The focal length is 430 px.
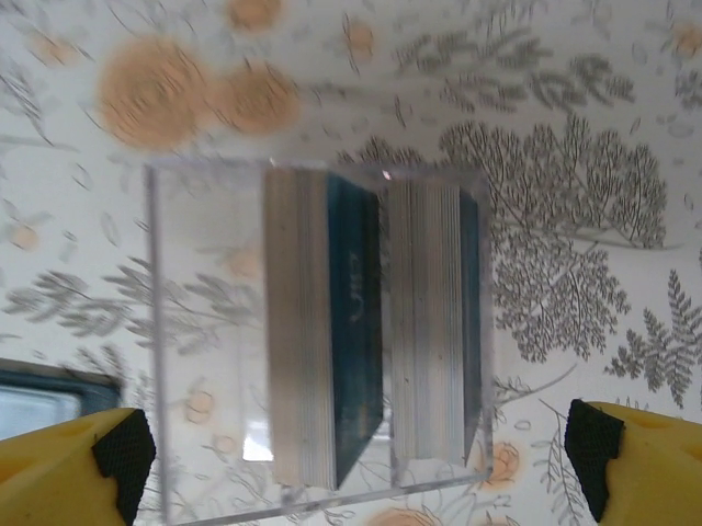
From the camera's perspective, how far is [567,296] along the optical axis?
18.6cm

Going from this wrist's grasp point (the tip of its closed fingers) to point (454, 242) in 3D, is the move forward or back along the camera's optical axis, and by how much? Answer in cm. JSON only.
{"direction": "forward", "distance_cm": 3.5}

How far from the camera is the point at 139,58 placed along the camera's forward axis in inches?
6.85

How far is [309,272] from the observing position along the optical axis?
110 millimetres

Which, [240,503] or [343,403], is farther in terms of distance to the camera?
[240,503]

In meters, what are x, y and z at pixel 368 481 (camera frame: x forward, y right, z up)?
(0.182, 0.006, -0.094)

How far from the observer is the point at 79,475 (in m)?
0.070

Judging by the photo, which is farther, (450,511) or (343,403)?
(450,511)

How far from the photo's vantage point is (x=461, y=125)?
0.599ft

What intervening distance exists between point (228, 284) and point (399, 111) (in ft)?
0.335

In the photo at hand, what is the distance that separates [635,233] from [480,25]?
0.373 ft

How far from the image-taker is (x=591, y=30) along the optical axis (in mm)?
185

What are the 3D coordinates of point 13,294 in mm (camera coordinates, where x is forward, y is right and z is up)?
(172, -139, -13)

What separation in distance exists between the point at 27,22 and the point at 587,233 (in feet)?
0.817

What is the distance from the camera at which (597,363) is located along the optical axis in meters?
0.188

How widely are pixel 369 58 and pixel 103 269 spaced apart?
0.141m

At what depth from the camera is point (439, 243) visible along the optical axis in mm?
129

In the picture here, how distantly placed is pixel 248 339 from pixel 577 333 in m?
0.142

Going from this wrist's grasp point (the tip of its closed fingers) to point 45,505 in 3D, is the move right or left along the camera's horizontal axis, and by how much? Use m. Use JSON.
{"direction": "left", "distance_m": 0.047}

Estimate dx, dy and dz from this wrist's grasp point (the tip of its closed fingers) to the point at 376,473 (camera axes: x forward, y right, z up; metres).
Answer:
(0.089, 0.008, -0.055)

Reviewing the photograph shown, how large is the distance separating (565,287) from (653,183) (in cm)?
6.1

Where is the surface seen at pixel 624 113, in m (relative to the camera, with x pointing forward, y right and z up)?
(0.187, 0.119, 0.066)

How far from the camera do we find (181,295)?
0.176m

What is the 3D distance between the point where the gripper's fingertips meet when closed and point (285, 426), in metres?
0.026
